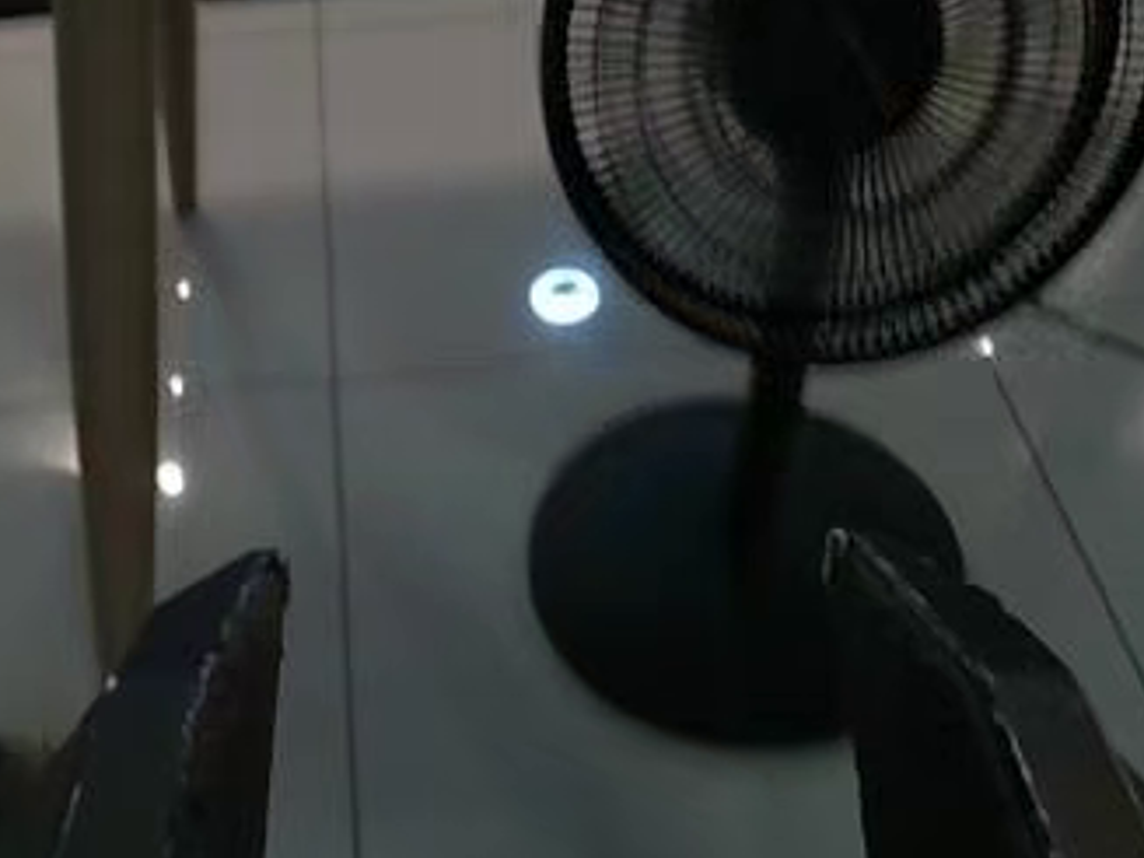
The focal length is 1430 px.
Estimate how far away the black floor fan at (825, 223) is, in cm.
76.0
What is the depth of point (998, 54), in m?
0.725
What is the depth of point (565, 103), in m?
0.731
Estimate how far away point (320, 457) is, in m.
1.177
